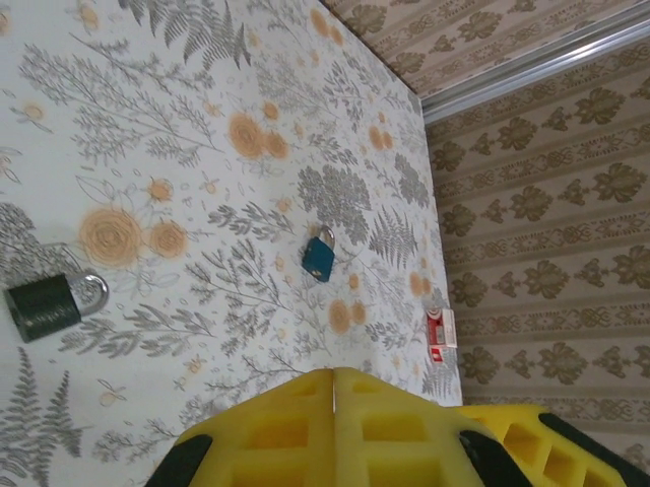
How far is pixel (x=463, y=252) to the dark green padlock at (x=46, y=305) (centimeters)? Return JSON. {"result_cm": 70.8}
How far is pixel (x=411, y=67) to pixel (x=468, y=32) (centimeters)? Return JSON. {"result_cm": 11.5}
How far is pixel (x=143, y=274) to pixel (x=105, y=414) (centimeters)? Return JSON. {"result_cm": 9.2}
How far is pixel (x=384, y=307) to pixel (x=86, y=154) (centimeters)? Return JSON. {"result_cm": 39.3}
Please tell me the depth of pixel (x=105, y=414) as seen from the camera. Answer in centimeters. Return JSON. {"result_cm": 24.3}
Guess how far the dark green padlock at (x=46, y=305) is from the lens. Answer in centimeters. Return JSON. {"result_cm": 21.8}
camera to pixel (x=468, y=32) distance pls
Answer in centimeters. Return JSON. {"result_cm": 67.2}
